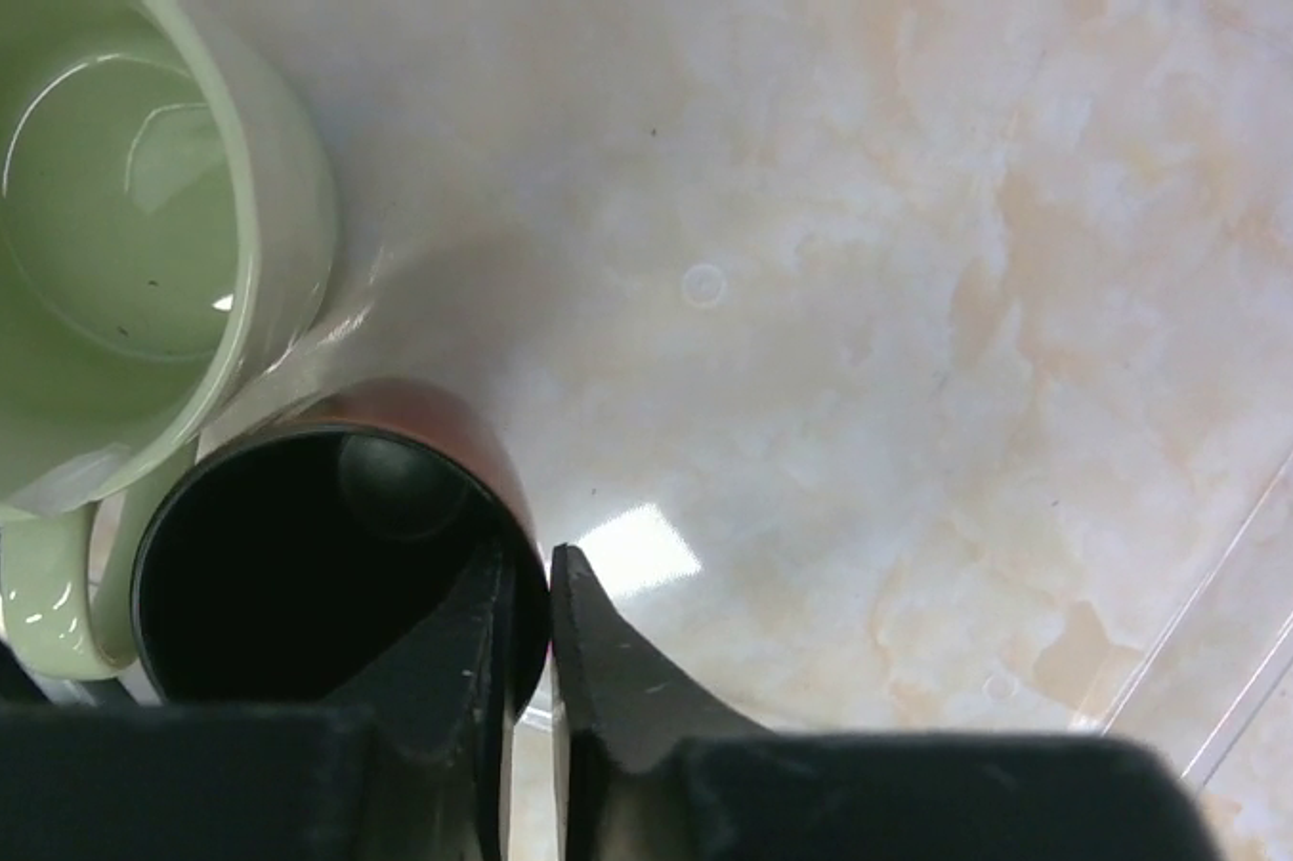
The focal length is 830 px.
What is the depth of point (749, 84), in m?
0.19
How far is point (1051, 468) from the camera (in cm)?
22.3
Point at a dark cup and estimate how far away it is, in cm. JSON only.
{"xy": [316, 533], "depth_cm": 18.2}
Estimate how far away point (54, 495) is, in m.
0.12
